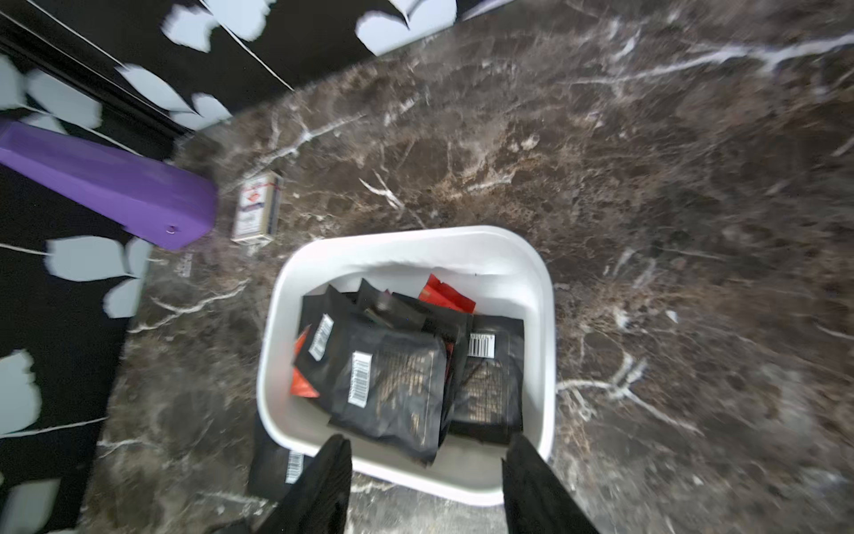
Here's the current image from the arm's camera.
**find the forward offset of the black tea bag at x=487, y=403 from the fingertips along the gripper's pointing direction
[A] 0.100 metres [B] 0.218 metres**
[A] 0.100 metres

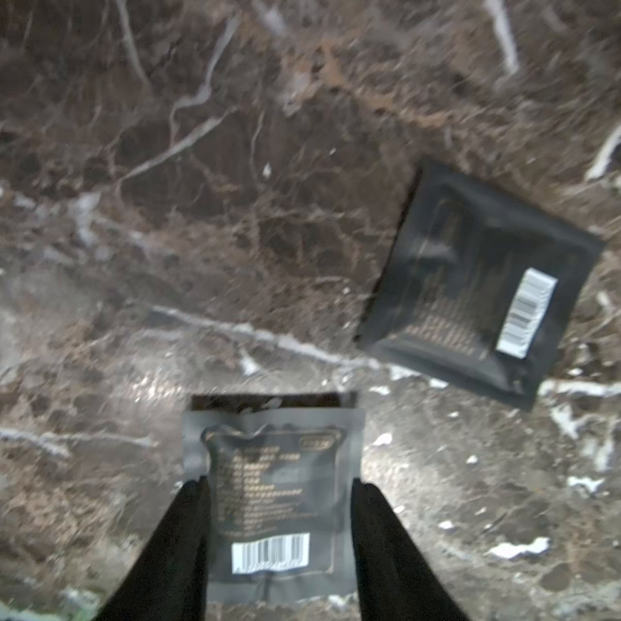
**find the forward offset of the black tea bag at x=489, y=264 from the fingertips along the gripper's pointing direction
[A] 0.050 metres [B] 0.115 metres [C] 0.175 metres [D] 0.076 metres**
[D] 0.076 metres

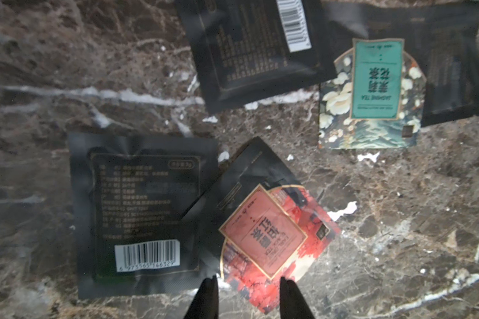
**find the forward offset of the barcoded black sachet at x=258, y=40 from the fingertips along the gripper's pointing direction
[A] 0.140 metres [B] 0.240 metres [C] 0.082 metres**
[C] 0.082 metres

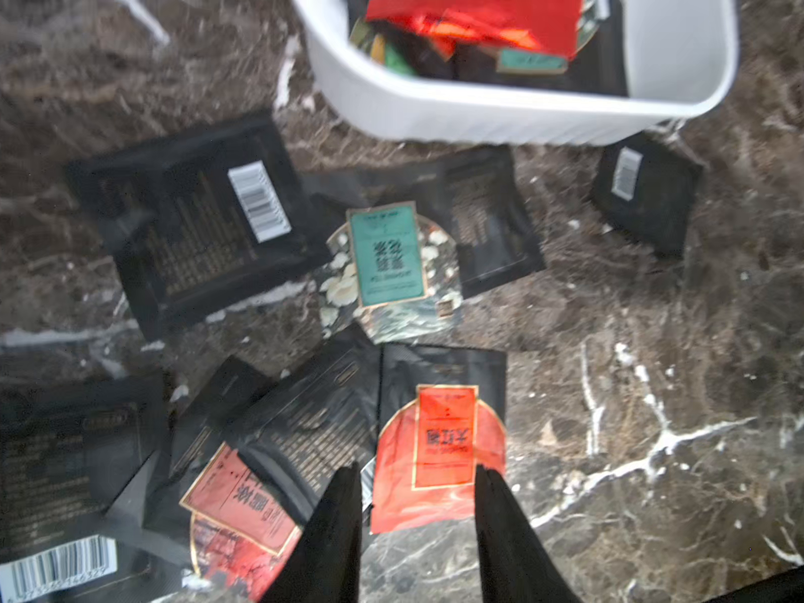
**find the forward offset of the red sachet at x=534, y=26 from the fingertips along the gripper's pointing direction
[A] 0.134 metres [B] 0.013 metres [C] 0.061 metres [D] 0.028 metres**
[A] 0.134 metres

